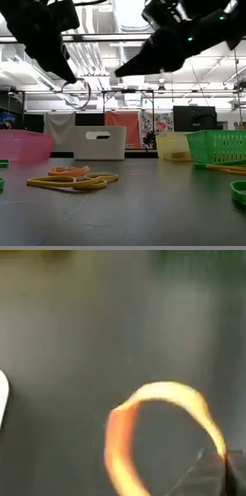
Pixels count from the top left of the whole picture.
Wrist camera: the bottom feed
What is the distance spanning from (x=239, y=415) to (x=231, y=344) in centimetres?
5.6

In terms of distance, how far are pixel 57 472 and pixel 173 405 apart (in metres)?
0.09

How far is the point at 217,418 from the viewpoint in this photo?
10.04 inches

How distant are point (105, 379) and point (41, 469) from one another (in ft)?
0.26

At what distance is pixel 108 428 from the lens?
271mm

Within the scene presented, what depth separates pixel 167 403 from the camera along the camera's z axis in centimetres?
26.8

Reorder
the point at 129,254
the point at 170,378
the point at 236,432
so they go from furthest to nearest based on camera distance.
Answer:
the point at 129,254
the point at 170,378
the point at 236,432

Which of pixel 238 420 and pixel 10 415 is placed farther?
pixel 10 415

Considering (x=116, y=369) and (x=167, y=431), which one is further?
(x=116, y=369)

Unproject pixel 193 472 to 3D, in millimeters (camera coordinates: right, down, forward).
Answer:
(17, 23, 86)

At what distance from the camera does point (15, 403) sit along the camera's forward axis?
29.3 cm

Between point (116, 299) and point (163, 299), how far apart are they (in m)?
0.04

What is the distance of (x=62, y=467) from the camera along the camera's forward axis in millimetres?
266

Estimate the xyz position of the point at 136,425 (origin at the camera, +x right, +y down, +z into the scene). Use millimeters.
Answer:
(10, 38, 267)

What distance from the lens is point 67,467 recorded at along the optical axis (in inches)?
10.45

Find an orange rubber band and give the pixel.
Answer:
[146, 445]

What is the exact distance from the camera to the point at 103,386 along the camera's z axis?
28.4 centimetres

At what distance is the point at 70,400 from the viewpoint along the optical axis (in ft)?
0.94
